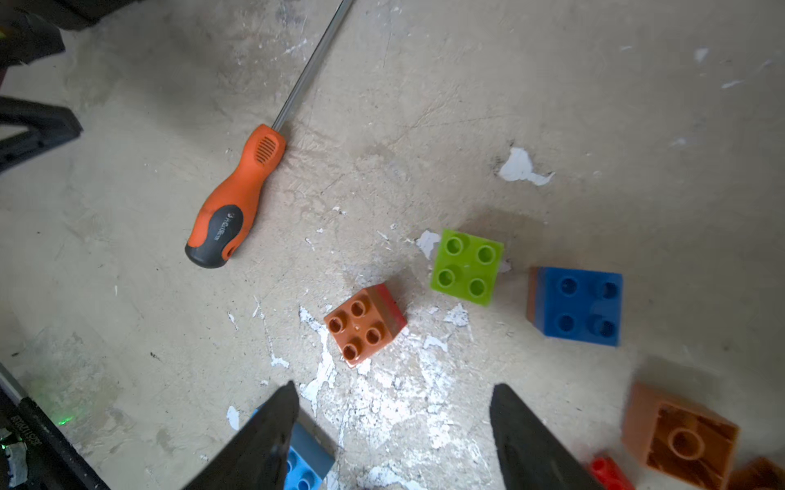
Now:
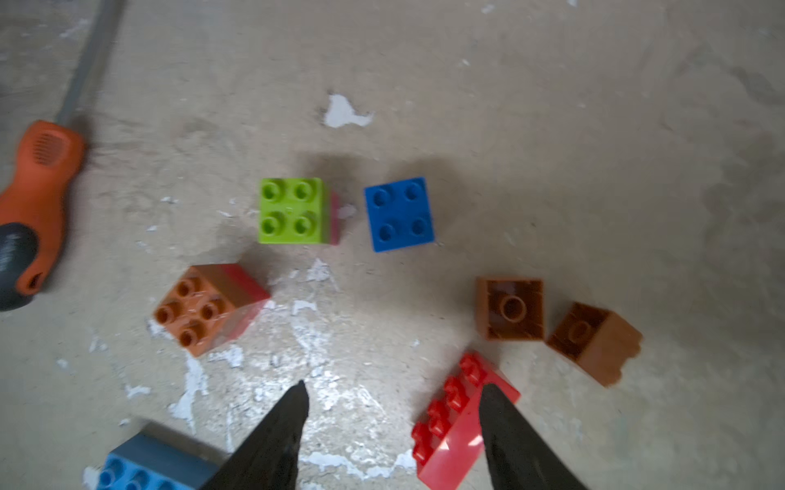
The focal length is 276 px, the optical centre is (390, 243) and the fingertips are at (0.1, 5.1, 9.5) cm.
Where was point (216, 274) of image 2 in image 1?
[378, 298]
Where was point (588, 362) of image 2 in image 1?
out of view
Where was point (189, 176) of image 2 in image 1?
[360, 193]
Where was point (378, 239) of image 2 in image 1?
[556, 327]
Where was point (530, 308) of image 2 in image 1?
[709, 451]
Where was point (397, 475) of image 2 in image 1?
out of view
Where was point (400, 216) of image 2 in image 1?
[588, 311]
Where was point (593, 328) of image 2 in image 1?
out of view
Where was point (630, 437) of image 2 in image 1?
out of view
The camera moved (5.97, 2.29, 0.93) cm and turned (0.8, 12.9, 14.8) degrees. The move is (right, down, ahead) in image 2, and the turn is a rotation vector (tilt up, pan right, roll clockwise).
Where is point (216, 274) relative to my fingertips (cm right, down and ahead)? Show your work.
Same point in image 1: (378, 298)
Lens distortion: small
Without the rotation = (378, 298) rotated by (-0.8, -12.9, -14.8) degrees = (330, 313)
Disparity in x = 330 − 216 = 114 px
Pixels from centre = 330 − 390 = -60 px
Depth = (focal length × move right − pixels from centre × move ahead) ÷ disparity = (276 × 5.97 − (-60) × 0.93) ÷ 114 = (1647.72 − (-55.8)) ÷ 114 = 1703.52 ÷ 114 = 14.9 cm
Right of the camera ≈ -9.4 cm
Down from the camera ≈ 1.5 cm
Offset = (right, down, depth) − fingertips = (-9.4, 1.5, 14.9) − (0.1, 5.1, 9.5) = (-9.5, -3.6, 5.4) cm
Between the fingers? no
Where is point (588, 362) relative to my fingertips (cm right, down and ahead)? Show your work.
Same point in image 1: out of view, so can't triangulate
Estimated depth ≈ 13.9 cm
Right of the camera ≈ 10.0 cm
Down from the camera ≈ 5.6 cm
Offset = (right, down, depth) − fingertips = (10.0, 5.6, 13.9) − (0.1, 5.1, 9.5) = (9.9, 0.5, 4.4) cm
Between the fingers? no
